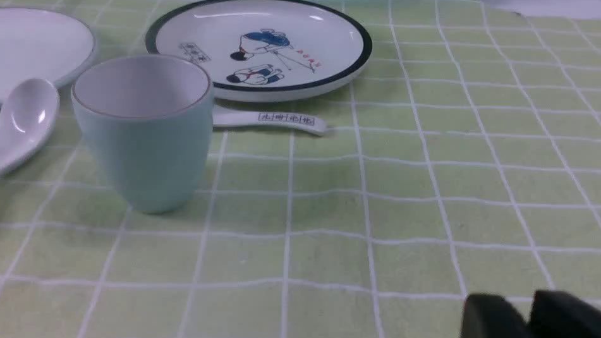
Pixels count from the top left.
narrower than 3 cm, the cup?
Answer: no
